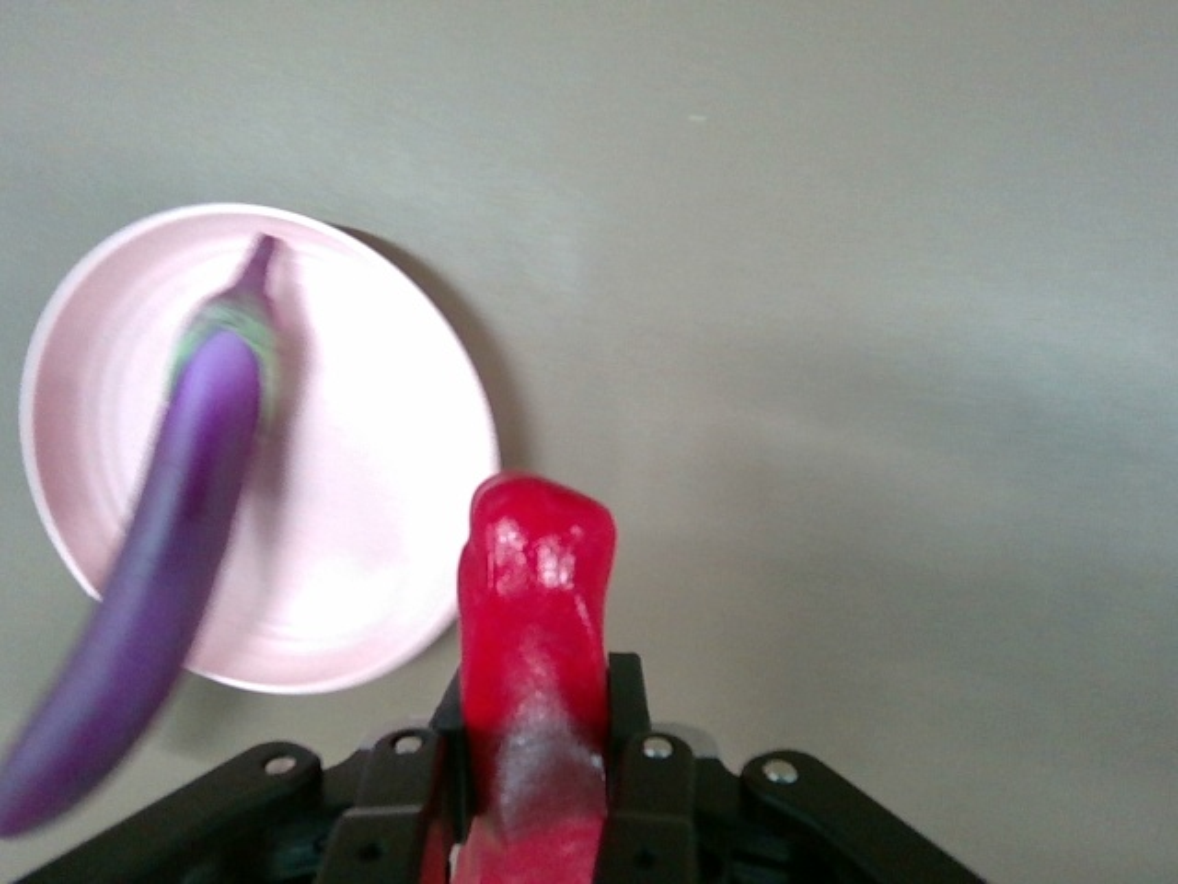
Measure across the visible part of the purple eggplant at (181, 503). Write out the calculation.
Physical size ≈ 21.3 cm
Edge pixels: (47, 823), (268, 300)
Size in the image = √((268 - 47)² + (823 - 300)²) = 568 px
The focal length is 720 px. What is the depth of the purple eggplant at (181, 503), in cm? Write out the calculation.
Depth = focal length · physical size / size in the image = 720 · 21.3 / 568 = 27.0 cm
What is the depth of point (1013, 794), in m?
0.293
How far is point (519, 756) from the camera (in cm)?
12.1
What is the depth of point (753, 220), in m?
0.263
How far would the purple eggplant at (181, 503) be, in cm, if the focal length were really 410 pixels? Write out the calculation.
Depth = focal length · physical size / size in the image = 410 · 21.3 / 568 = 15.4 cm
